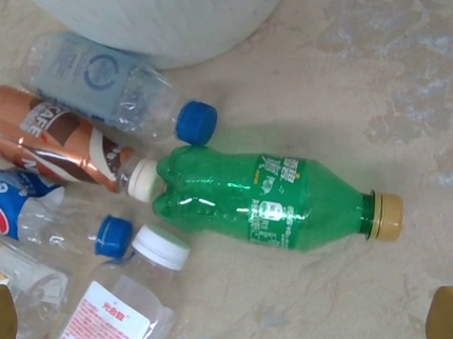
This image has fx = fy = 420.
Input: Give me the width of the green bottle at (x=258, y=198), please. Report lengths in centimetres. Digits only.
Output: 5.6
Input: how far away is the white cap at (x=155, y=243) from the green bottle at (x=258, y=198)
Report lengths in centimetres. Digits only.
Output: 8.1
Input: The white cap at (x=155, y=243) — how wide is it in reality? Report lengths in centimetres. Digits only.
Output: 2.2
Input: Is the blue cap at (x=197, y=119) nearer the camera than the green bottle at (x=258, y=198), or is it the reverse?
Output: green bottle
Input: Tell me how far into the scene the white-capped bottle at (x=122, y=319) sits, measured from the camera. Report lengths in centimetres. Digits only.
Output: 27.5
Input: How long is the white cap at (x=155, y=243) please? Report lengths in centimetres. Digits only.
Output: 3.9
